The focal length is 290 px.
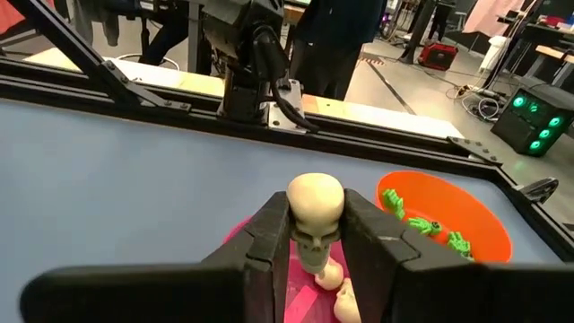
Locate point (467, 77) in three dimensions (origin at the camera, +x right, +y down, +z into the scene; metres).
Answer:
(2.547, -1.148, 4.062)

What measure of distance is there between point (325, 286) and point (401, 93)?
342.5 centimetres

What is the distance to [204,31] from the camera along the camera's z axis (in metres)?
0.320

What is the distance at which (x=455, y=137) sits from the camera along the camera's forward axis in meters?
0.458

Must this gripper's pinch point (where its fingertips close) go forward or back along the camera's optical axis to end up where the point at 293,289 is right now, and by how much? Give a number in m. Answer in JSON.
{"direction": "forward", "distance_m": 0.105}

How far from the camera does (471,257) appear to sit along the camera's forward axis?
0.263 meters

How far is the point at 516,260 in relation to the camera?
28.9cm

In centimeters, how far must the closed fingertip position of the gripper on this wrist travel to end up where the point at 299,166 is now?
24.5

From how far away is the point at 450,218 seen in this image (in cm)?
29.6

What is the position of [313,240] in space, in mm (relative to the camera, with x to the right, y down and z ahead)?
(9, 26, 94)

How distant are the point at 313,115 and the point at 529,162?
2.844 metres

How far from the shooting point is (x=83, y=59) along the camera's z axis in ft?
1.027

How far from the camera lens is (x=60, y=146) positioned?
299 mm

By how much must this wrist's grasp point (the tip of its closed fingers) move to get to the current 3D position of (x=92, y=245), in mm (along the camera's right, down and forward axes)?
(-153, 45, 106)

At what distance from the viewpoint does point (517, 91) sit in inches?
106.66

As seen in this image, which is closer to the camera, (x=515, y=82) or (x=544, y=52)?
(x=544, y=52)

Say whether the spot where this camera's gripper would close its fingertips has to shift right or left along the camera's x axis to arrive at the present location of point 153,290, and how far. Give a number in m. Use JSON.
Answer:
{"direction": "left", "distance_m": 0.027}

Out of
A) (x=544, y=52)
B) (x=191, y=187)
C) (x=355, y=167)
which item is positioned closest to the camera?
(x=191, y=187)

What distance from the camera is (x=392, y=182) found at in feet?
0.965

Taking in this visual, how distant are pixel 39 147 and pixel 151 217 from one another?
0.504 ft

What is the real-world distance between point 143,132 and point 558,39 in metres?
4.010

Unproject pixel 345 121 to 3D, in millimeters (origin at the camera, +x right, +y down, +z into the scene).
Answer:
(89, -57, 435)

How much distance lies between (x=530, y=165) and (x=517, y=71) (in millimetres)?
1657

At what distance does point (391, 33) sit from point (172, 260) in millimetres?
5057

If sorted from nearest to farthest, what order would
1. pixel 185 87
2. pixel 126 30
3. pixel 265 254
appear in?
1. pixel 265 254
2. pixel 185 87
3. pixel 126 30

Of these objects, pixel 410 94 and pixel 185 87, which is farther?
pixel 410 94

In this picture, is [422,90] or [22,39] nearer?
[22,39]
